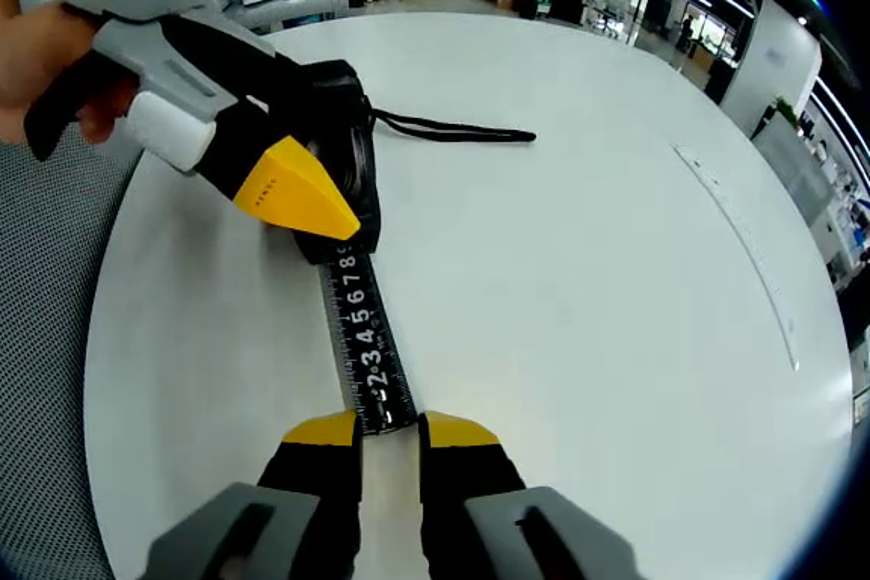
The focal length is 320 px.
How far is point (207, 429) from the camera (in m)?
0.12
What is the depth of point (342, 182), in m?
0.13
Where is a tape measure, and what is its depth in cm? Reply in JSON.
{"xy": [369, 364], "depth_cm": 12.5}
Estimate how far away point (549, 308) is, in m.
0.15
